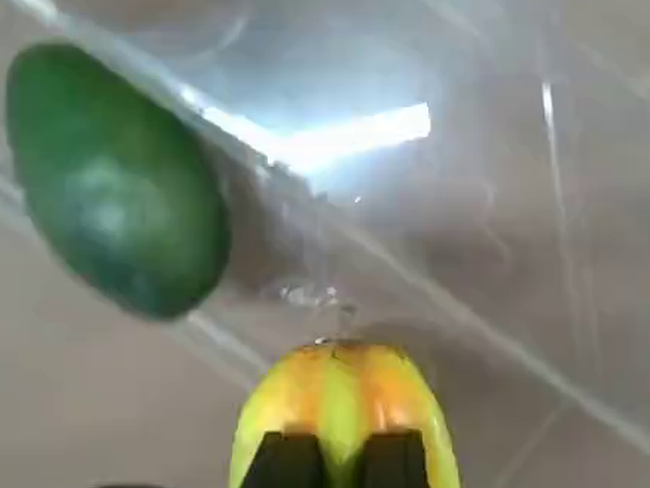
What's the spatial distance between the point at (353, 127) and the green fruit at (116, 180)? about 0.105 m
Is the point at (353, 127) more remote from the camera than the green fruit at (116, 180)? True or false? true
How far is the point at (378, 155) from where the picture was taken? about 0.242 m
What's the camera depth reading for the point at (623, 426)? about 0.240 m
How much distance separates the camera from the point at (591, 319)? about 0.237 m
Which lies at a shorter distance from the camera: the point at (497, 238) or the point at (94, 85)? the point at (94, 85)
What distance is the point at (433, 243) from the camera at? about 0.243 m
